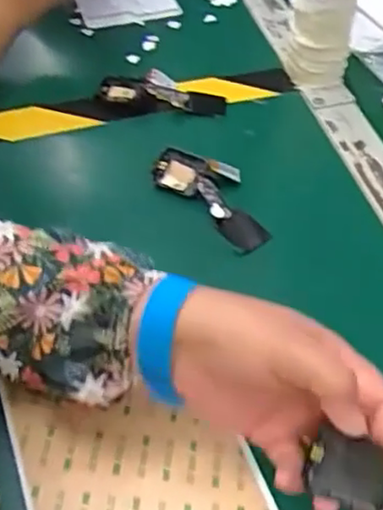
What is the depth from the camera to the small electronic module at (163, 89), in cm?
60.2
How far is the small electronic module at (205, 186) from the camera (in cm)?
52.3
